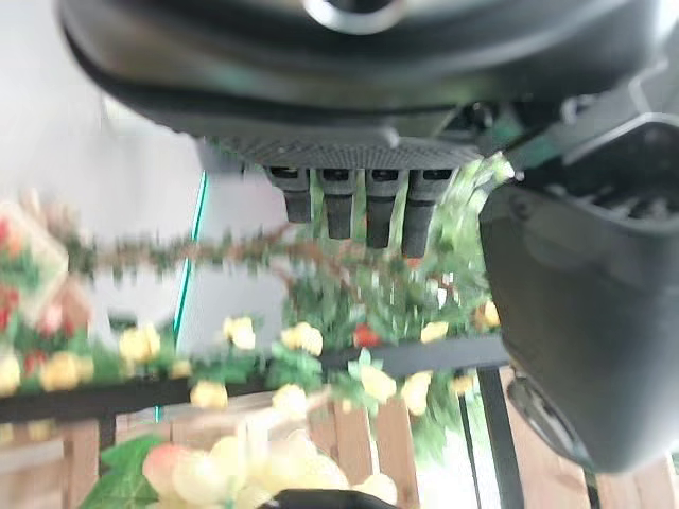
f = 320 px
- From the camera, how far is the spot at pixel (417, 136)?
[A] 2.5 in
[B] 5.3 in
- A
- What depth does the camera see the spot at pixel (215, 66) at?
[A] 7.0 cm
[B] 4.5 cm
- B
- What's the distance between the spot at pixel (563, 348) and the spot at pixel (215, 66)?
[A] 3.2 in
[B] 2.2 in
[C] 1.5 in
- A
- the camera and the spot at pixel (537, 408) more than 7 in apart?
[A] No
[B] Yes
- A
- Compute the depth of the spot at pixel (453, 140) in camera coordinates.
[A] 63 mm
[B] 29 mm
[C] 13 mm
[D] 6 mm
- A
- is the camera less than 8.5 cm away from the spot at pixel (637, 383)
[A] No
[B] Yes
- B
